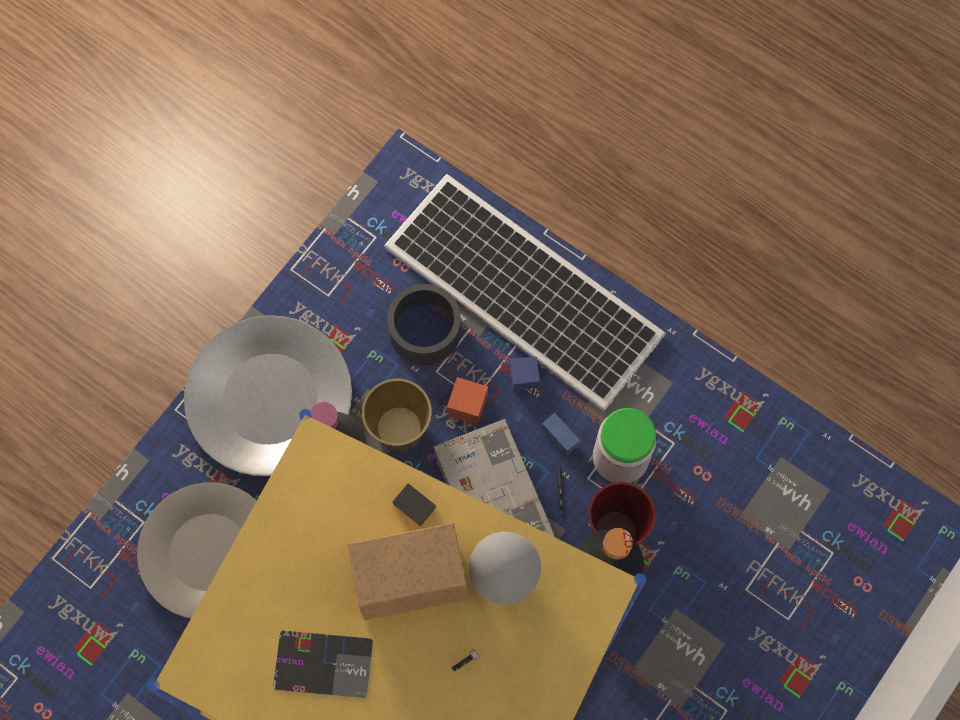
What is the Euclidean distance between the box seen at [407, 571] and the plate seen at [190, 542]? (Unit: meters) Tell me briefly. They're about 0.63 m apart.
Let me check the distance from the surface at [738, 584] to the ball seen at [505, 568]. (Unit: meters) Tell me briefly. 0.61 m or so.
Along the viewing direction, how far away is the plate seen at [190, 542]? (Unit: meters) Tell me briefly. It's about 1.98 m away.
